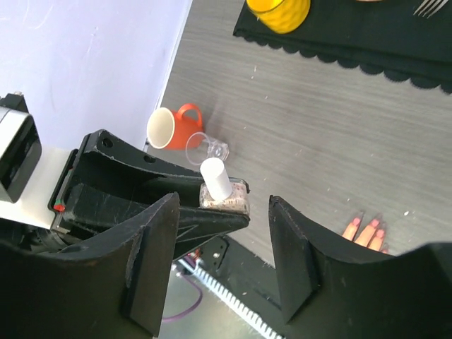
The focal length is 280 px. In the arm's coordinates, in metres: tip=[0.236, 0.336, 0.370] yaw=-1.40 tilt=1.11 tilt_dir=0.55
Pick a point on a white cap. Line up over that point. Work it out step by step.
White cap: at (212, 169)
Spot straight below the gripper: (358, 201)
Error right in the image ≈ -0.020 m
Error up in the image ≈ 0.021 m
Image right, in the arm's axes = (cos(yaw), sin(yaw)) = (cos(-1.40), sin(-1.40)) = (0.170, -0.985)
Image up, in the arm's axes = (-sin(yaw), cos(yaw)) = (0.985, 0.170)
Move = error right × image right + error up × image up = -0.020 × (0.170, -0.985) + 0.021 × (0.985, 0.170) = (0.017, 0.023) m
Target = tip + move = (0.236, 0.336) + (0.017, 0.023) = (0.253, 0.359) m
Distance to move = √(0.017² + 0.023²) = 0.029 m
Lined up already (within 0.02 m)? 0.029 ≥ 0.02, so no
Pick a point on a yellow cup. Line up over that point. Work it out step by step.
Yellow cup: at (281, 15)
Spot straight below the gripper: (358, 201)
Error right in the image ≈ -0.088 m
Error up in the image ≈ 0.300 m
Image right, in the arm's axes = (cos(yaw), sin(yaw)) = (cos(-1.40), sin(-1.40)) = (0.170, -0.985)
Image up, in the arm's axes = (-sin(yaw), cos(yaw)) = (0.985, 0.170)
Move = error right × image right + error up × image up = -0.088 × (0.170, -0.985) + 0.300 × (0.985, 0.170) = (0.281, 0.138) m
Target = tip + move = (0.236, 0.336) + (0.281, 0.138) = (0.517, 0.474) m
Distance to move = √(0.281² + 0.138²) = 0.313 m
Lined up already (within 0.02 m)? 0.313 ≥ 0.02, so no
